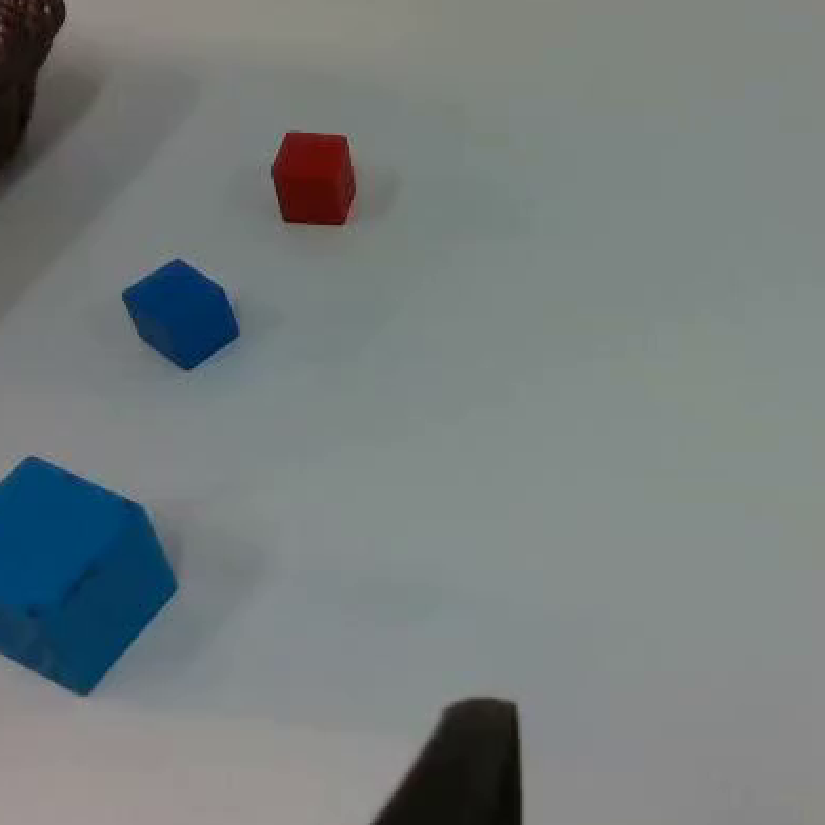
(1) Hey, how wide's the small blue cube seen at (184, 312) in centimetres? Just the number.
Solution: 4.1
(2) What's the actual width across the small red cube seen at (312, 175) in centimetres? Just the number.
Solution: 3.7
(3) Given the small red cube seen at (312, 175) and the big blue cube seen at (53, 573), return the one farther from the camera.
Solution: small red cube
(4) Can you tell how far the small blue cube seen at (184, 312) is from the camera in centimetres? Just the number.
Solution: 51.8
